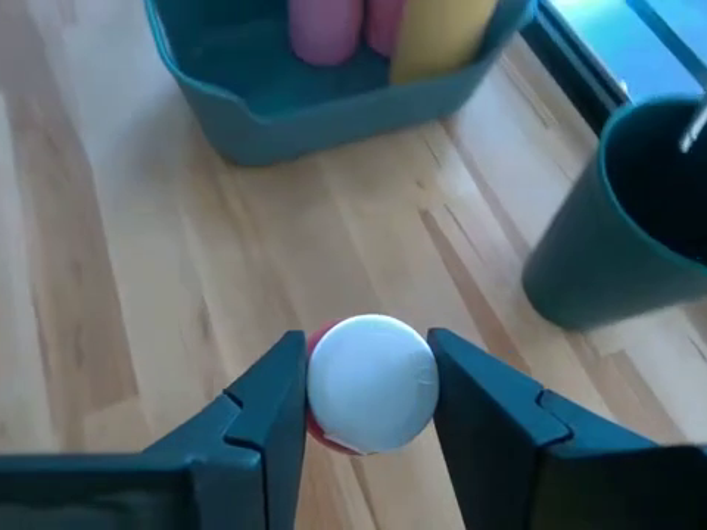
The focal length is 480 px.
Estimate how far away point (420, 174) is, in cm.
30.1
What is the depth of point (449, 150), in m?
0.31
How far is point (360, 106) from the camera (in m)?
0.26
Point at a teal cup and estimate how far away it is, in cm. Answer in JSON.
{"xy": [666, 208], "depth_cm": 22.2}
